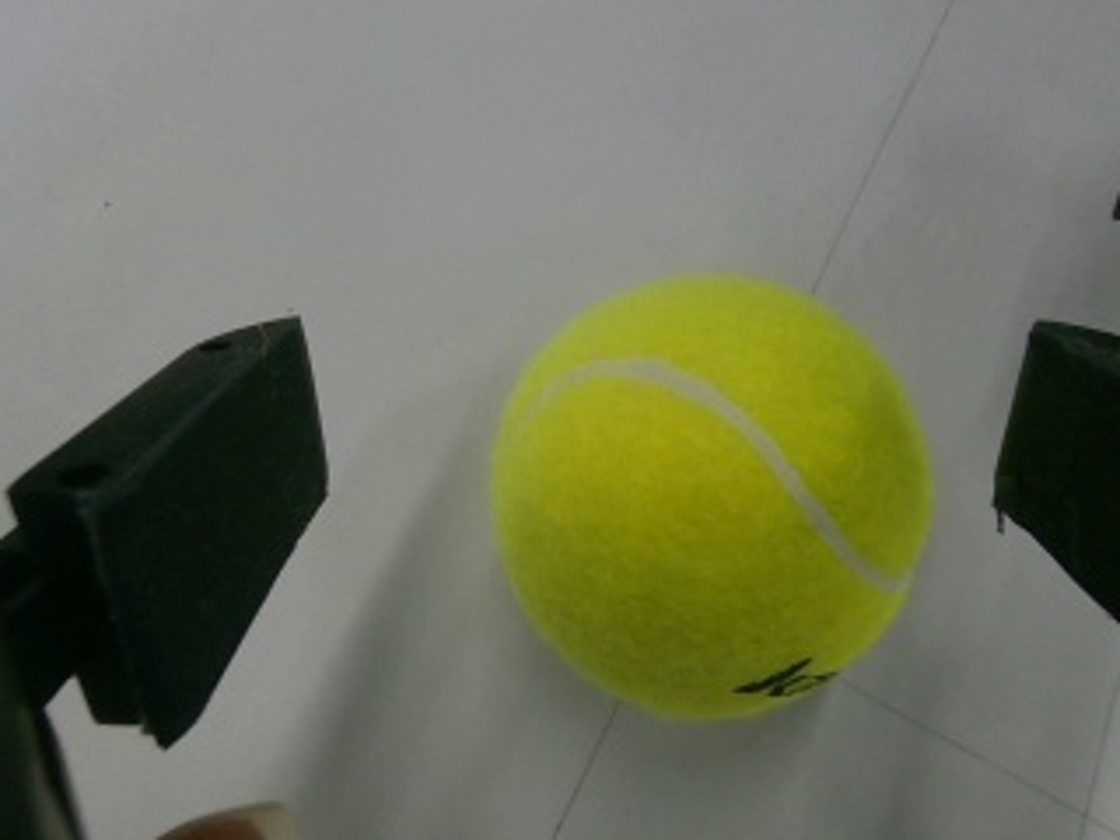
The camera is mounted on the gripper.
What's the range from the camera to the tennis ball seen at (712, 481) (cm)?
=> 8.9
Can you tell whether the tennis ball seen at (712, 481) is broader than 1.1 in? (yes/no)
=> yes
